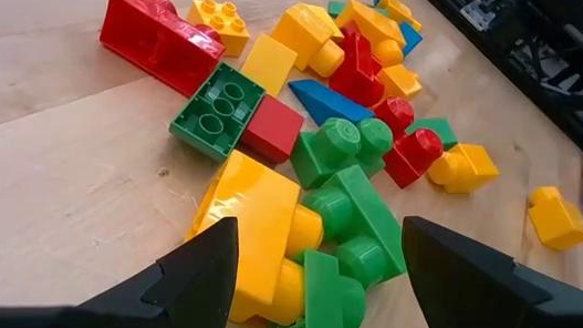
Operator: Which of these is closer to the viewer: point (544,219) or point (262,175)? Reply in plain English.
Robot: Of point (262,175) and point (544,219), the one nearer the lens is point (262,175).
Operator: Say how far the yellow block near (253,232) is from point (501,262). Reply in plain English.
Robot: The estimated distance from point (501,262) to the yellow block near (253,232) is 9.7 cm.
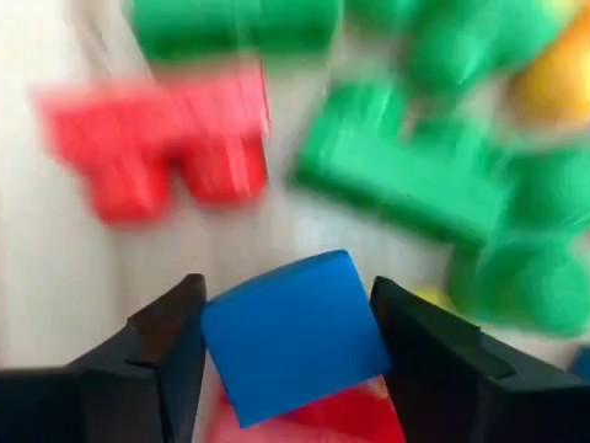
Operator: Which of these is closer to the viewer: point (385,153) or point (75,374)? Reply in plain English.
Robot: Of point (75,374) and point (385,153), the one nearer the lens is point (75,374).
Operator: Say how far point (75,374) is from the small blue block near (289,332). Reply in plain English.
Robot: The estimated distance from the small blue block near (289,332) to point (75,374) is 5.5 cm.
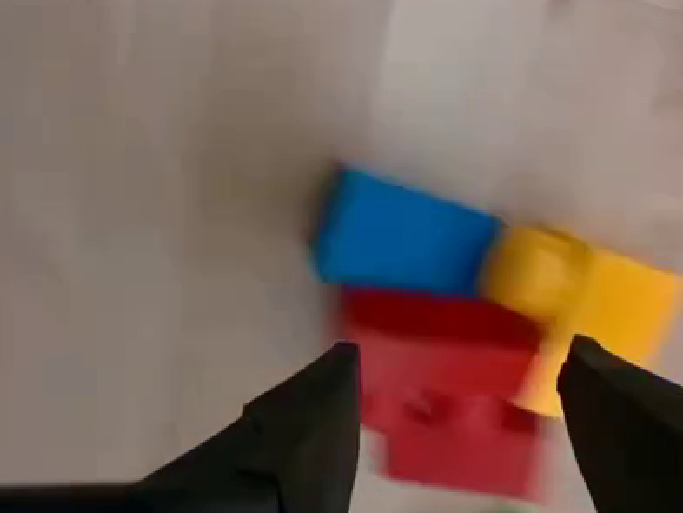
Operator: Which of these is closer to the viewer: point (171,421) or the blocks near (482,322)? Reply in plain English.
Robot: Of the blocks near (482,322) and point (171,421), the one nearer the lens is the blocks near (482,322).
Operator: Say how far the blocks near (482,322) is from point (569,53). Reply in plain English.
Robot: The estimated distance from point (569,53) to the blocks near (482,322) is 8.8 cm.
